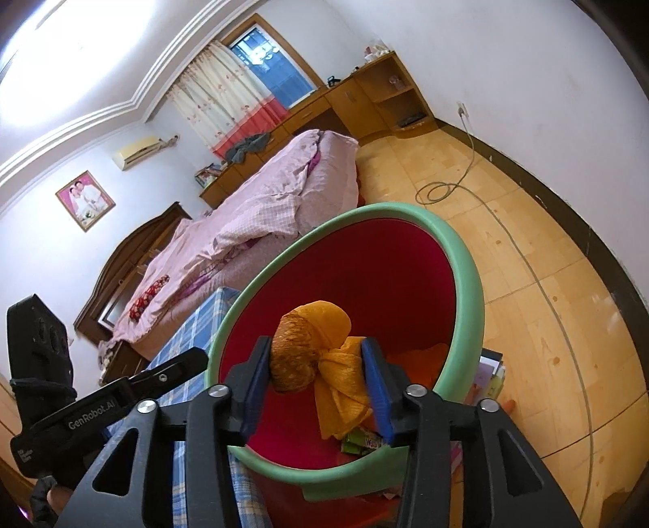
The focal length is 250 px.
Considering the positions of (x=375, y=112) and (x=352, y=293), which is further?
(x=375, y=112)

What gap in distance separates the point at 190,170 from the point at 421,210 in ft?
13.489

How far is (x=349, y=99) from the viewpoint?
2184 millimetres

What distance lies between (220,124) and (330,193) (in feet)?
9.566

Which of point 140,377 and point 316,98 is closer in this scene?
point 140,377

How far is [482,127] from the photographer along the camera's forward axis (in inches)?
35.50

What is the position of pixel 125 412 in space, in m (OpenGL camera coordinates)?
(-0.099, -0.069, -0.085)

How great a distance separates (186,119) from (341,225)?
3.884 meters

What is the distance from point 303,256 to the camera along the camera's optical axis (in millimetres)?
286

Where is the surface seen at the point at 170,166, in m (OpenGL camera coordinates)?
(-2.190, 1.649, -2.987)

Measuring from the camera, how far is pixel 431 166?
1410 millimetres

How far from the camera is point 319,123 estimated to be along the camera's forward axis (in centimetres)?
259.0

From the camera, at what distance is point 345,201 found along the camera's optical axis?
118.1cm

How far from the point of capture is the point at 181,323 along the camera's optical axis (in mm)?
1165

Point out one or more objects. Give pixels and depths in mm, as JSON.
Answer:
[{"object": "bin", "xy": [467, 268], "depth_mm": 123}, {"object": "blue plaid cloth", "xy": [203, 325], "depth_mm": 384}]

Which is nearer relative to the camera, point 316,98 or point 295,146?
point 295,146

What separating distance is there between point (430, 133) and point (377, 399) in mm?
2345

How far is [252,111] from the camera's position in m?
2.697
